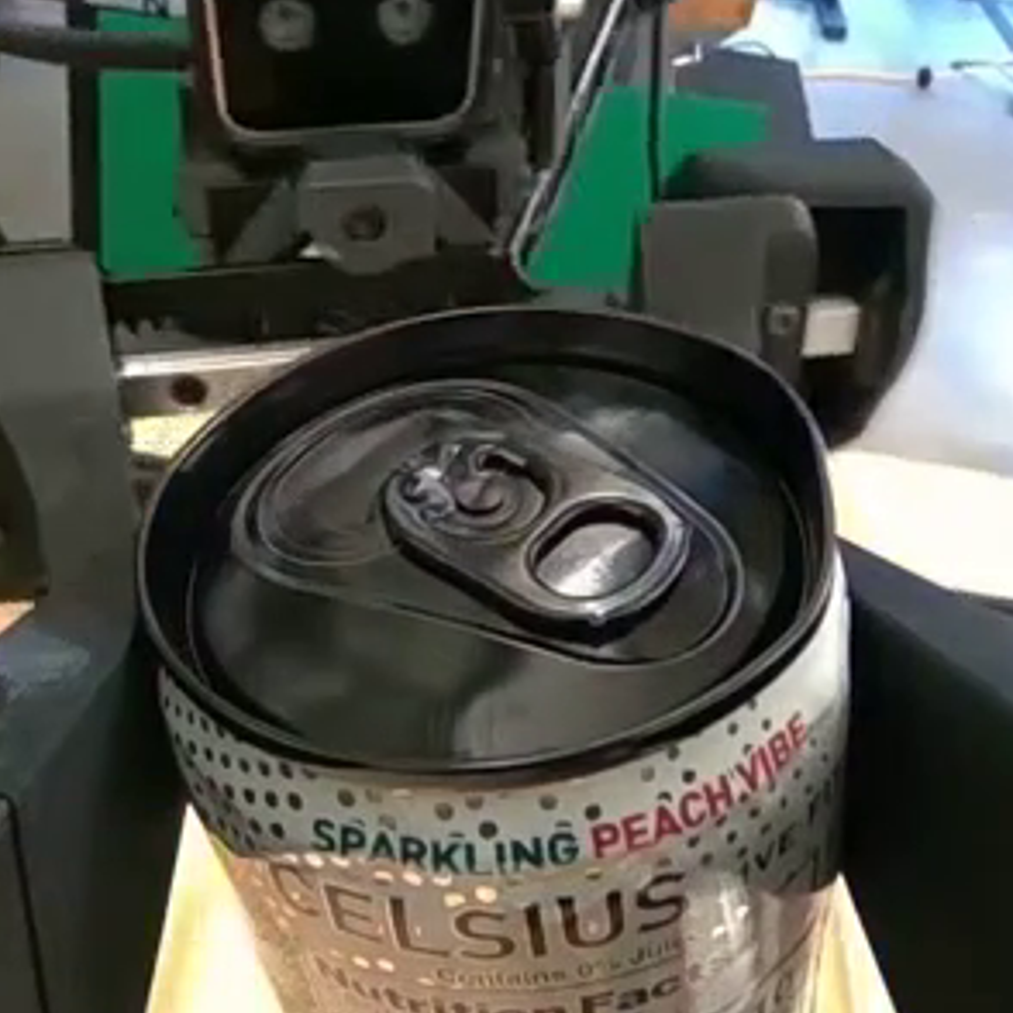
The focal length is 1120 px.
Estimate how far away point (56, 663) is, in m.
0.074
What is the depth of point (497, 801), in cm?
6.8
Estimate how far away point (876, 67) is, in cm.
338.5
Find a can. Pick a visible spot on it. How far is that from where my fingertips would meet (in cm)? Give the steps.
Where the fingertips would meet: pixel (523, 582), depth ≈ 10.9 cm
Can: pixel (494, 559), depth ≈ 8.1 cm
Forward = object depth - fingertip depth = 8.1 - 10.9 = -2.8 cm
Right of the fingertips ≈ -0.5 cm
Down from the fingertips ≈ -0.6 cm
Total distance = sqrt(forward^2 + right^2 + down^2) = sqrt((-2.8)^2 + (-0.5)^2 + (-0.6)^2) = 2.9 cm
